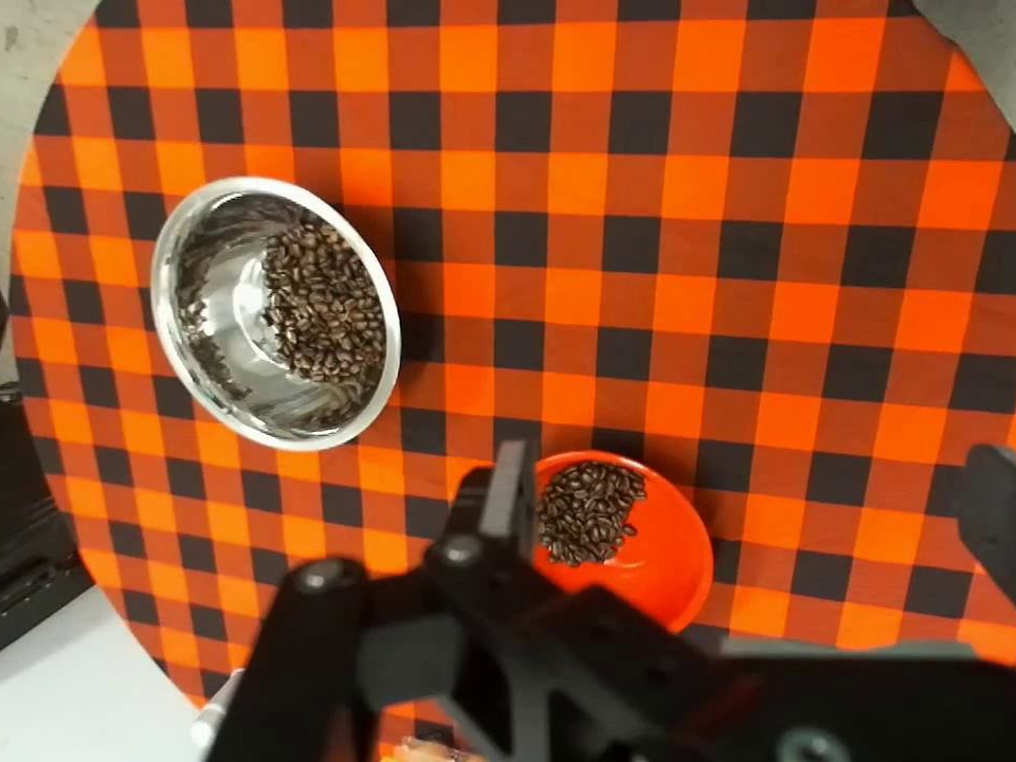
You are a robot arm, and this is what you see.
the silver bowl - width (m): 0.197
